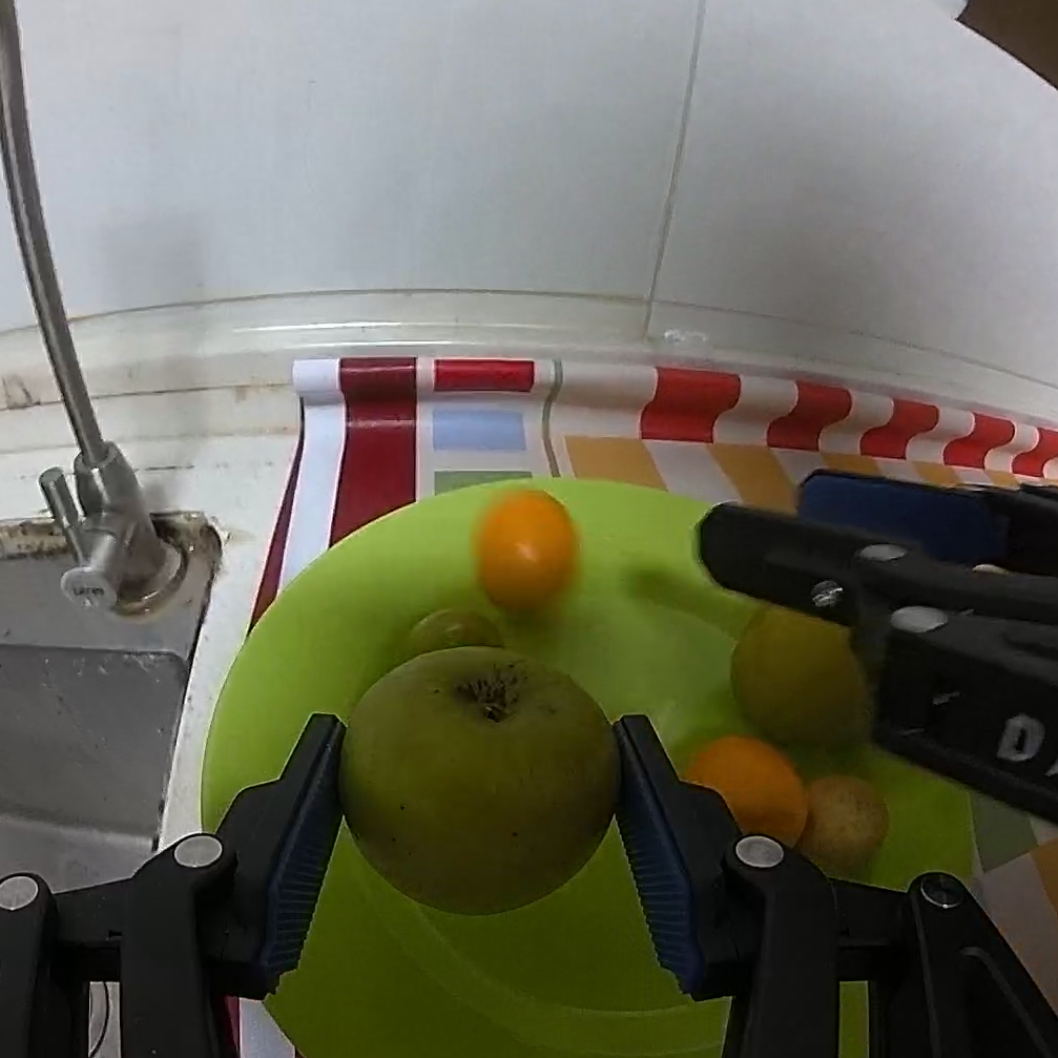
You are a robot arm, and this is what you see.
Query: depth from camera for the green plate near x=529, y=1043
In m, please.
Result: Approximately 0.111 meters
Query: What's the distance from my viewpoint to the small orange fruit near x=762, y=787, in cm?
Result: Approximately 13.8 centimeters
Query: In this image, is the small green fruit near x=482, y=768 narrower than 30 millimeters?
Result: No
